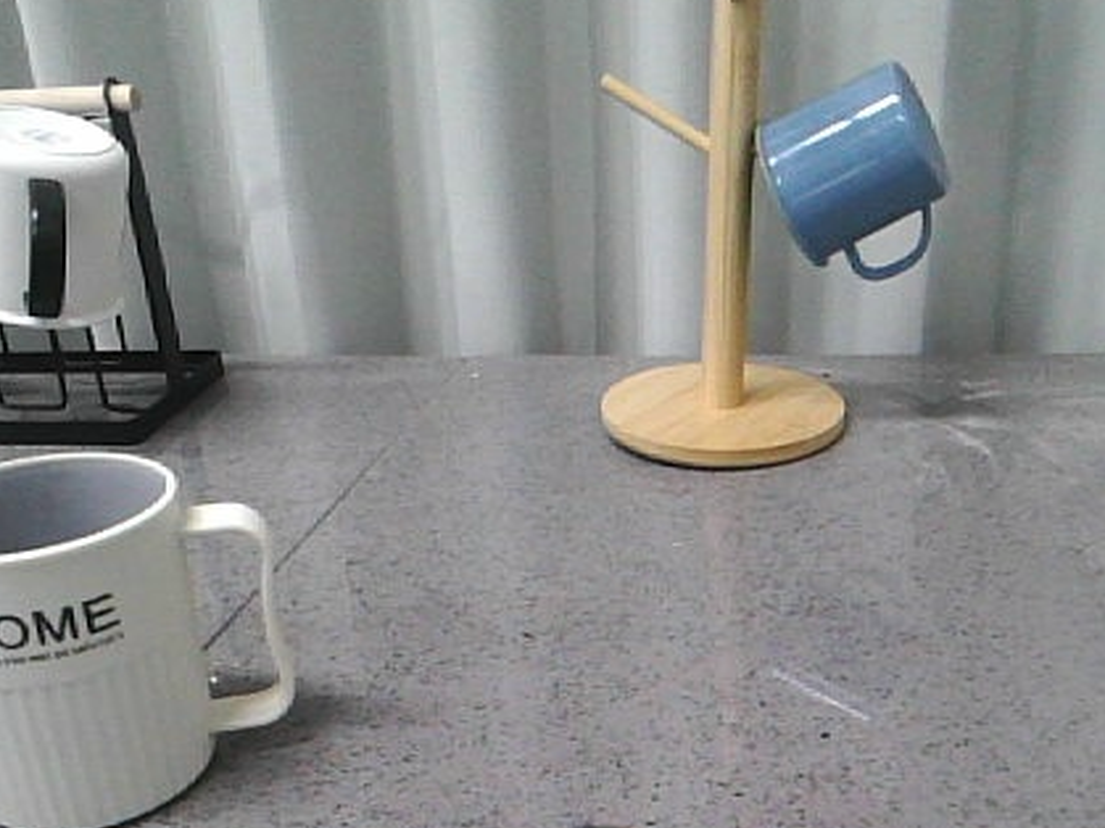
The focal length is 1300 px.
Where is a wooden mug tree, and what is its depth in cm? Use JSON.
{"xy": [716, 415], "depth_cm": 66.7}
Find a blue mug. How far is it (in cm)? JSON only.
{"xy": [850, 164], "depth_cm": 58.3}
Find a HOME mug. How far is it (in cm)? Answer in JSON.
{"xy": [43, 573], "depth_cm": 35.3}
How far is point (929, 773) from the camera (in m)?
0.40
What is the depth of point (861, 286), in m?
0.79
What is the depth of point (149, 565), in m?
0.38
